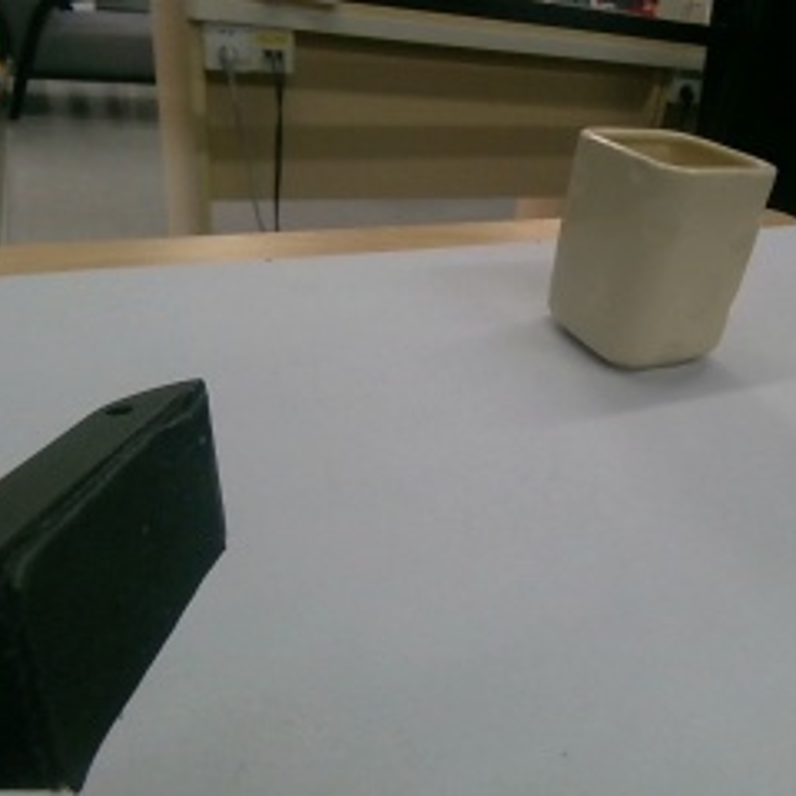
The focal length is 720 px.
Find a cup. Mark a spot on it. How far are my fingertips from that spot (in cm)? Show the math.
Where the fingertips would meet: at (565, 410), depth ~ 11.2 cm
Cup: at (668, 190), depth ~ 32.7 cm
Forward = object depth - fingertip depth = 32.7 - 11.2 = 21.5 cm
Right of the fingertips ~ 6.6 cm
Down from the fingertips ~ -9.7 cm
Total distance = sqrt(forward**2 + right**2 + down**2) = sqrt(21.5**2 + 6.6**2 + (-9.7)**2) = 24.5 cm
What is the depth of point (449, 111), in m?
1.696
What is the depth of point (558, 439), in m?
0.320
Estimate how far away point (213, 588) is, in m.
0.223
